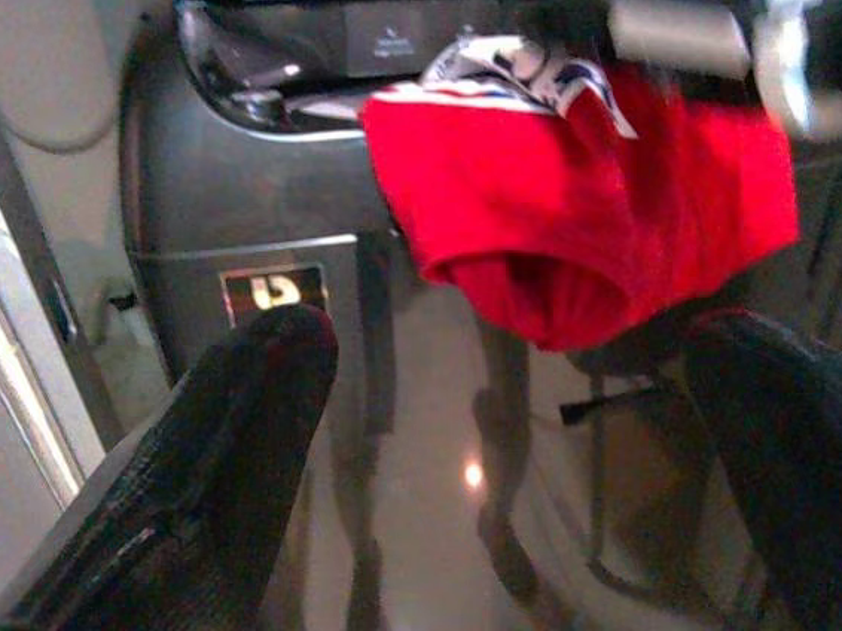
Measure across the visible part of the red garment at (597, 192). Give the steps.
Real size ≈ 16.3 cm
Edge pixels: (523, 37), (655, 314)
Size in pixels = √((655 - 523)² + (314 - 37)²) = 307 px
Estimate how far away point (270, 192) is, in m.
0.30
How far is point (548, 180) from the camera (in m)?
0.30
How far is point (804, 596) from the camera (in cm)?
6.8
